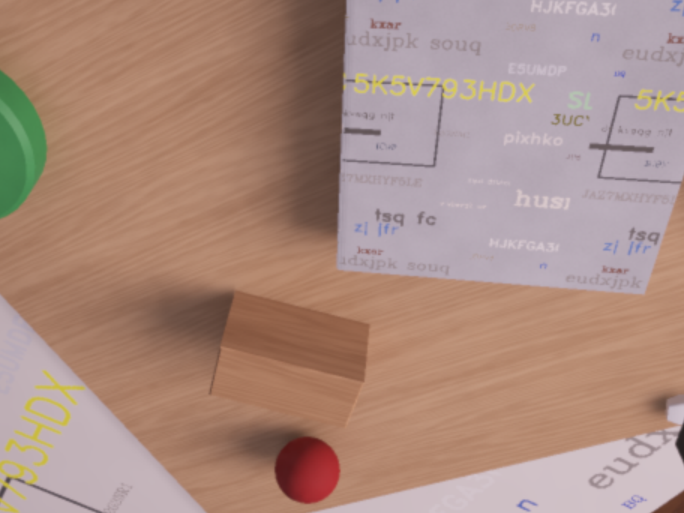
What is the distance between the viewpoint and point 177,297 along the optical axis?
482 millimetres

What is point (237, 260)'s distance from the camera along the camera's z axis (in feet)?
1.51

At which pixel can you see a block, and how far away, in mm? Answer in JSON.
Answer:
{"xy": [291, 360], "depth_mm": 444}

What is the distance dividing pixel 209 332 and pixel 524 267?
183mm

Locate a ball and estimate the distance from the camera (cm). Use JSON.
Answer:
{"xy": [306, 470], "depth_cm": 51.3}

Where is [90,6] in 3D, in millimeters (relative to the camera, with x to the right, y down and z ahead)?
(-110, -109, 381)

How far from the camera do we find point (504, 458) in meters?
0.54

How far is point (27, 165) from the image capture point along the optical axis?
1.351ft

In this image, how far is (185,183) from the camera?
43.4 cm

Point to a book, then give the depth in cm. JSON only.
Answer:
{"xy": [528, 89], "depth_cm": 35.9}

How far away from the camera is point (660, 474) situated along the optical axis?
54.0cm

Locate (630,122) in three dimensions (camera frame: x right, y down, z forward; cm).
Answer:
(11.6, -5.4, 36.5)

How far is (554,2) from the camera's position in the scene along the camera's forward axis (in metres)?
0.34

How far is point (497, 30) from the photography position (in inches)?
13.59
